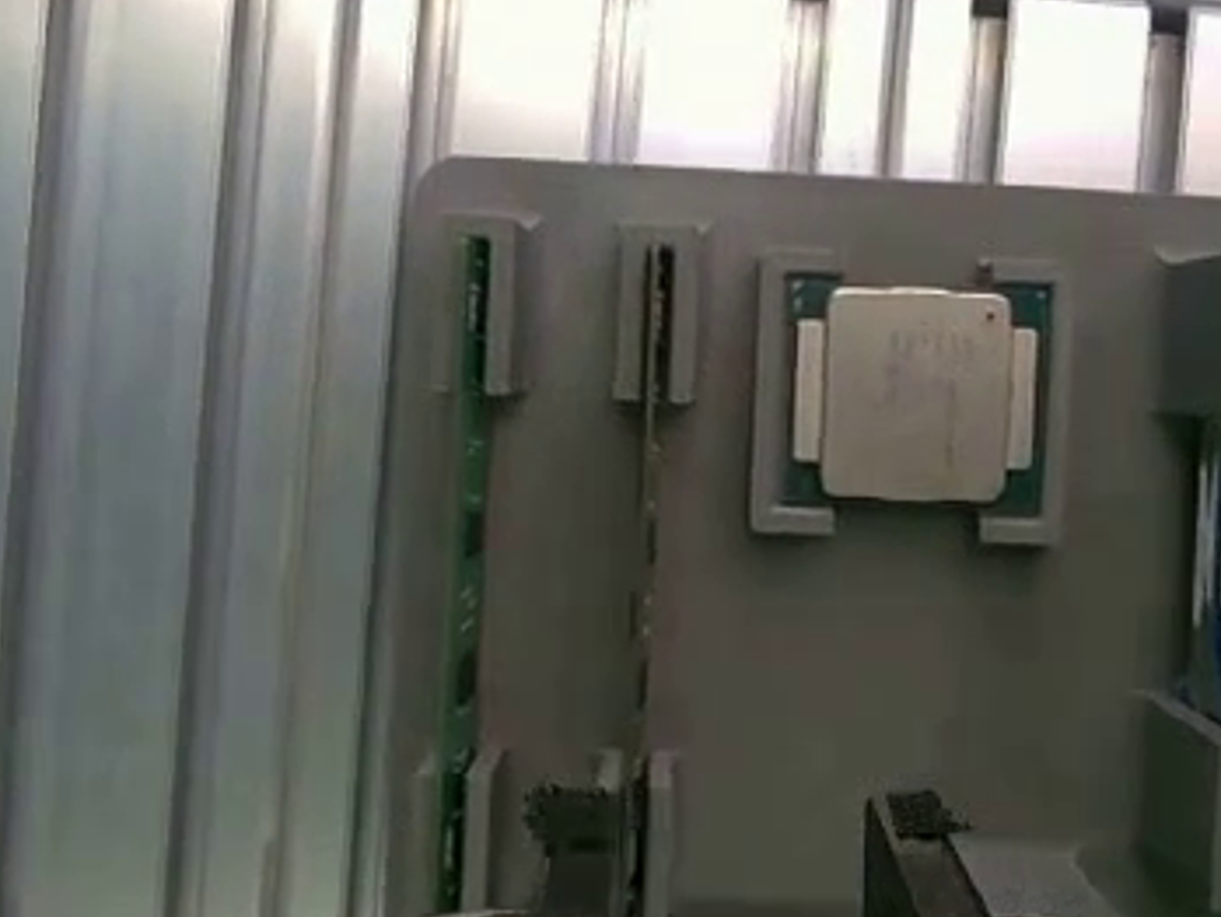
(1) Can you tell whether the square silver processor chip near (x=918, y=362) is broader than 3.2 in? (yes/no)
Solution: no
